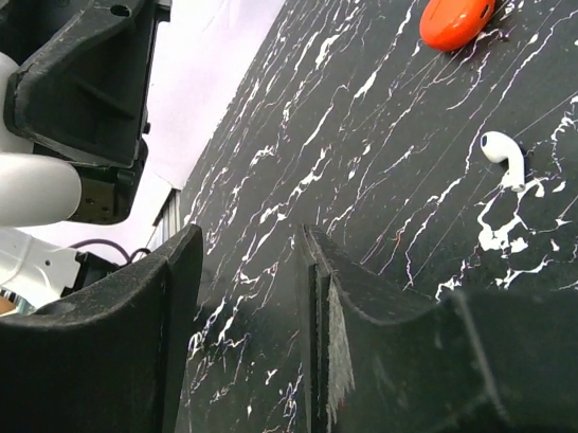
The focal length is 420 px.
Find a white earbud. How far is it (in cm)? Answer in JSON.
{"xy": [499, 147], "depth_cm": 20.4}
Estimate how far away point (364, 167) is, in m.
0.31
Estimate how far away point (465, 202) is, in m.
0.22
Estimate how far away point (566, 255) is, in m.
0.17
